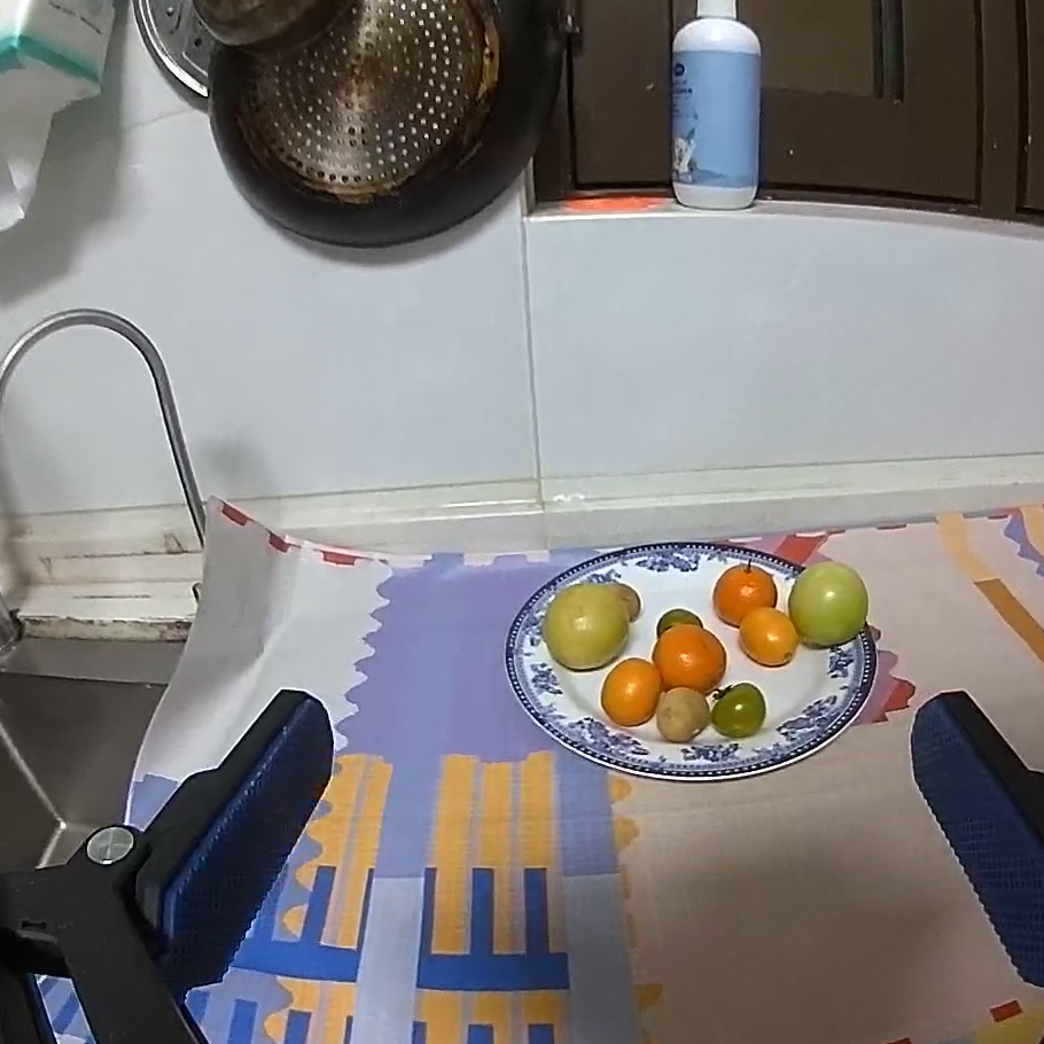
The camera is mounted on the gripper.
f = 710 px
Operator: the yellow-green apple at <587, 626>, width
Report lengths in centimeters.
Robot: 4.8 centimeters
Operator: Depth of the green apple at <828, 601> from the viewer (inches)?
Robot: 15.5 inches
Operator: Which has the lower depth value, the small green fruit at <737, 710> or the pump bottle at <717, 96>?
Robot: The small green fruit
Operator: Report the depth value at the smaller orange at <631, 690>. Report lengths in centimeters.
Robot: 35.5 centimeters
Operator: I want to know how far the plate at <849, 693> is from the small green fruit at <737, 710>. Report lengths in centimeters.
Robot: 6.8 centimeters
